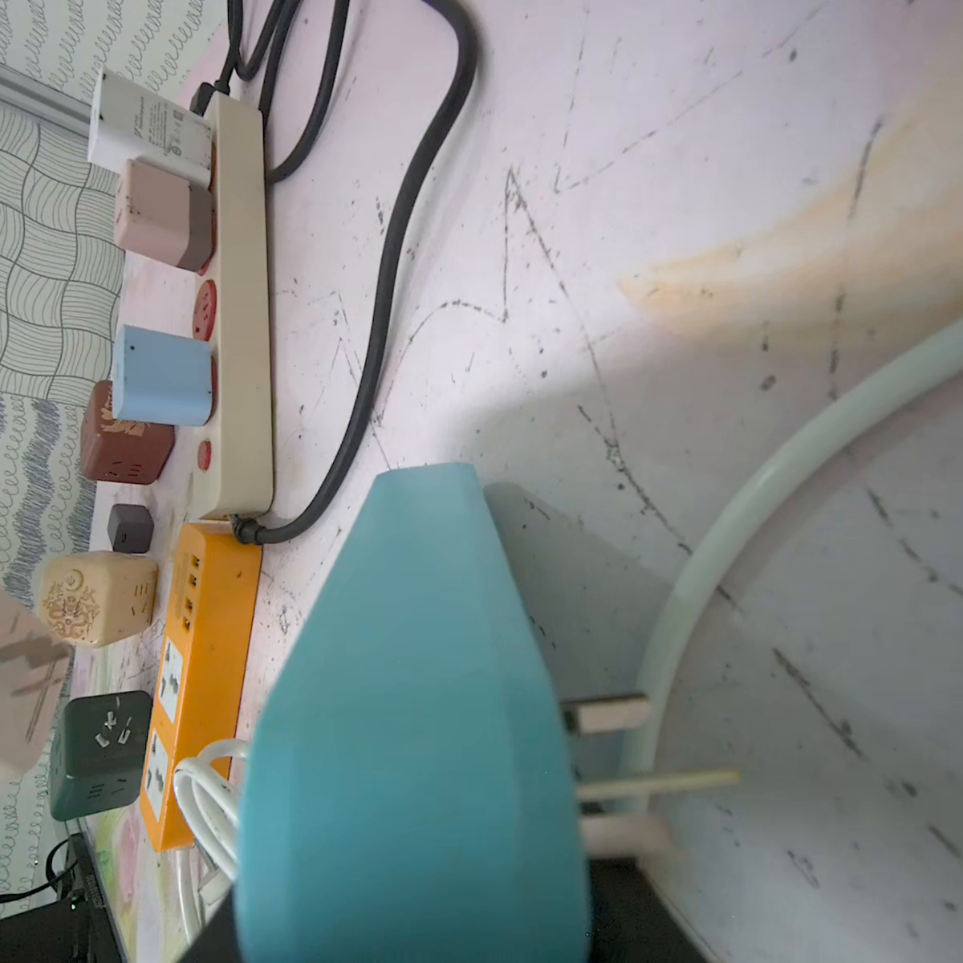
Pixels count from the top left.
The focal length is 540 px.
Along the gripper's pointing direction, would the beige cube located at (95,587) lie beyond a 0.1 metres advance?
yes
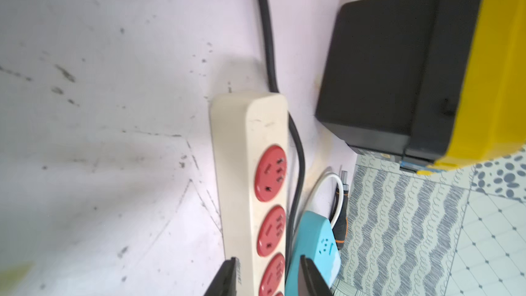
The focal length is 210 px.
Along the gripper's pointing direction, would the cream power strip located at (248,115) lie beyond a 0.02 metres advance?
yes
